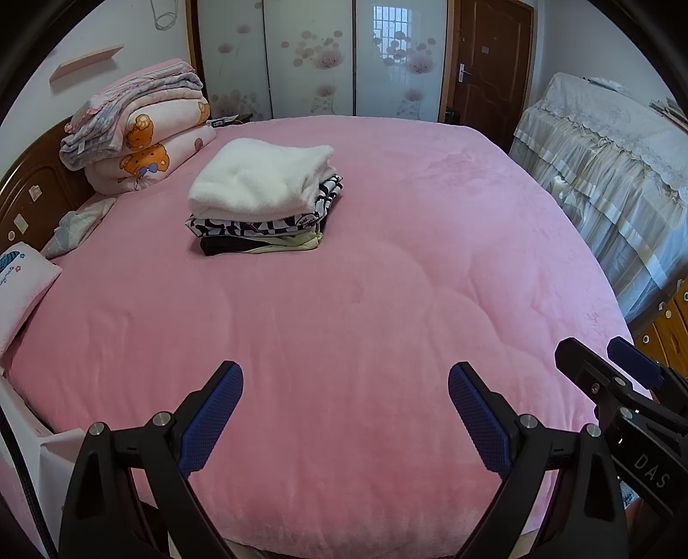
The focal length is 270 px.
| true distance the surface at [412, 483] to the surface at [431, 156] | 98.9cm |
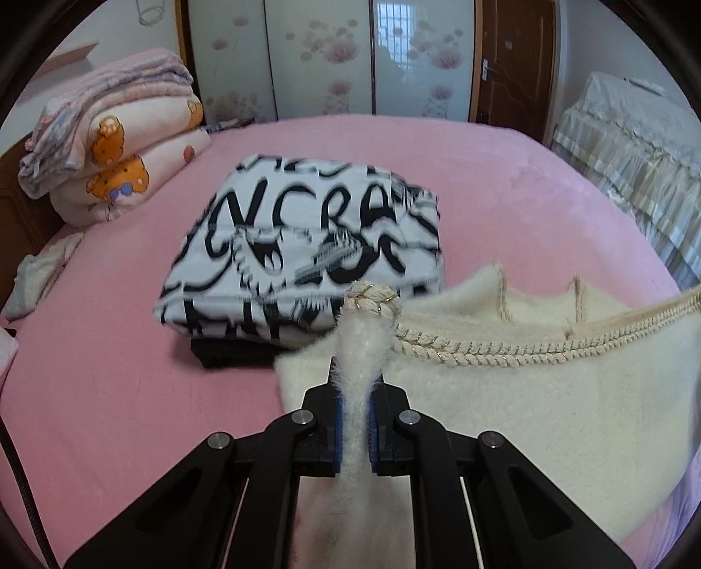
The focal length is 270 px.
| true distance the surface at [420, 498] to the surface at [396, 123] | 119.0cm |
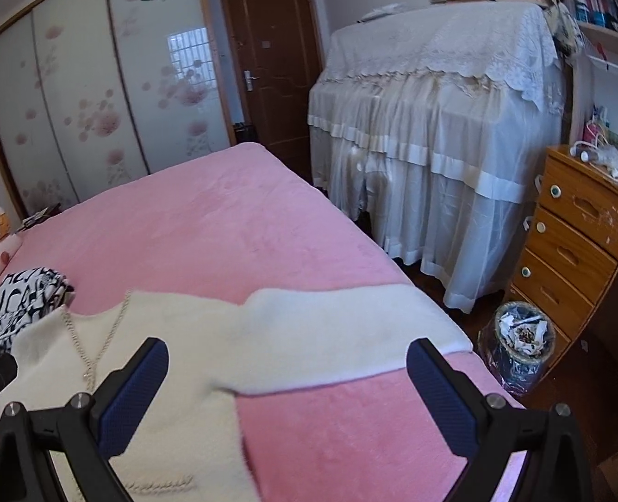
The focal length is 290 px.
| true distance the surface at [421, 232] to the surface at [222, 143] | 167.5cm |
